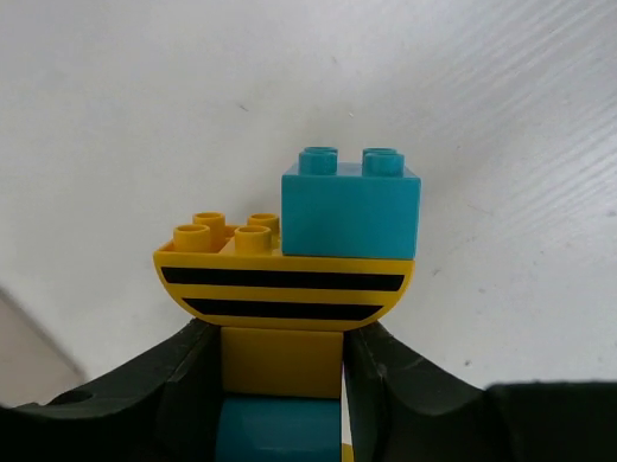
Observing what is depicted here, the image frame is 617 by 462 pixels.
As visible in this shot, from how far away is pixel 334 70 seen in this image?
0.565 ft

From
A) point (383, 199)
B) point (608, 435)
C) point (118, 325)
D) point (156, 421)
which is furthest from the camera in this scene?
point (118, 325)

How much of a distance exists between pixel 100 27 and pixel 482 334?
0.200 meters

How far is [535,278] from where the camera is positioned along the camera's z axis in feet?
0.614

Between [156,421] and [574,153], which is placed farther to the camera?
[574,153]

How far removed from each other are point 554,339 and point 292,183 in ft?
0.497

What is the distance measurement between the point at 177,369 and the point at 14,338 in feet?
0.638

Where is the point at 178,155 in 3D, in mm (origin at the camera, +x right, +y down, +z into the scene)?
(-54, -31, 196)

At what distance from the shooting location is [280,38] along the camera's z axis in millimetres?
172

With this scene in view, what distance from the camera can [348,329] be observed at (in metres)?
0.112

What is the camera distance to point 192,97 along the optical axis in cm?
18.5

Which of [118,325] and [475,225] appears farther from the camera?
[118,325]

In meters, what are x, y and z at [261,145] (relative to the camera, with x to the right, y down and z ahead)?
(-0.019, -0.034, 0.188)

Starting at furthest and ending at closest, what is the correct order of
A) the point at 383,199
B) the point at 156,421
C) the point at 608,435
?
the point at 383,199 > the point at 156,421 > the point at 608,435

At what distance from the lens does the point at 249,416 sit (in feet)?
0.380

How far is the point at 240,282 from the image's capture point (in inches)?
4.49

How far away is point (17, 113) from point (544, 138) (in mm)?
214

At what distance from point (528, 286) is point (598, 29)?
3.74 inches

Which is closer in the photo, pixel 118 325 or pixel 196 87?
pixel 196 87

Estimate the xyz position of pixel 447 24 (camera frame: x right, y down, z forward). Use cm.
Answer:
(4.7, -7.0, 16.0)

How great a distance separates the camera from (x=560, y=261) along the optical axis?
7.19 inches

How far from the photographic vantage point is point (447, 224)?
0.609ft

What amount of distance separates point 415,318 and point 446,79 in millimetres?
99
